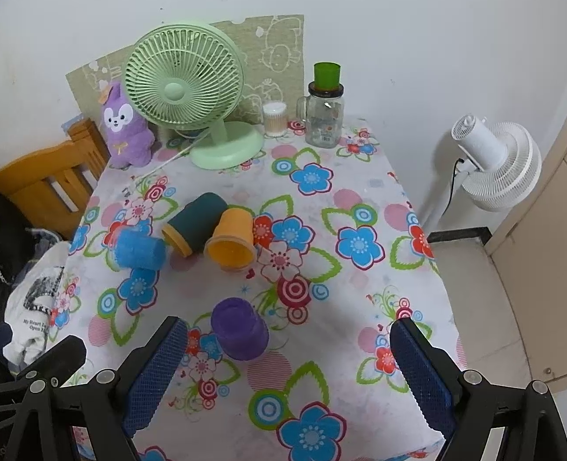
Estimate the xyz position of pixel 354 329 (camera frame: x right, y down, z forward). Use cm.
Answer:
(9.7, 13.5, 34.5)

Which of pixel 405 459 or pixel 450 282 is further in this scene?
pixel 450 282

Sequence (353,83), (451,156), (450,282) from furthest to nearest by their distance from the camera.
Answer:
(450,282)
(451,156)
(353,83)

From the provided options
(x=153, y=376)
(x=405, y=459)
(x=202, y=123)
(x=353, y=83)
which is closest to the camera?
(x=153, y=376)

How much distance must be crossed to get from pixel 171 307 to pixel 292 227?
0.24m

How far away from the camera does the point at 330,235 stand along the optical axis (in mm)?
442

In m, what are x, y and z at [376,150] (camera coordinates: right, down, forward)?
(0.213, -0.187, 0.580)

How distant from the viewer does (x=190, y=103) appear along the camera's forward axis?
1.298 ft

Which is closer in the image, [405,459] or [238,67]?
[405,459]

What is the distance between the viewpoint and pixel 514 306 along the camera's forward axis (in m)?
0.97

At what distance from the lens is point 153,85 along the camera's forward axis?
0.35m

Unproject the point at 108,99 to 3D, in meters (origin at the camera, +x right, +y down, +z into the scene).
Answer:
(-0.418, -0.319, 0.493)

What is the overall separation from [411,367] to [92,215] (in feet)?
2.16

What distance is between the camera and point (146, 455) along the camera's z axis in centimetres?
23.8

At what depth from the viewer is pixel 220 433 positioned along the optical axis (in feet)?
0.88

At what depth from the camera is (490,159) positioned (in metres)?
0.55

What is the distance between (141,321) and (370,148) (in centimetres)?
57.7

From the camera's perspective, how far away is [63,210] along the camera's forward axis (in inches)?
29.75

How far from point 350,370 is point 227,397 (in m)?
0.17

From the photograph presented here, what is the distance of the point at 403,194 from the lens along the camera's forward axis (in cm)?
49.5

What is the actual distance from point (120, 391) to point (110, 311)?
1.327 ft

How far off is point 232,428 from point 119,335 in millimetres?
228

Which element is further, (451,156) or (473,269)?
(473,269)
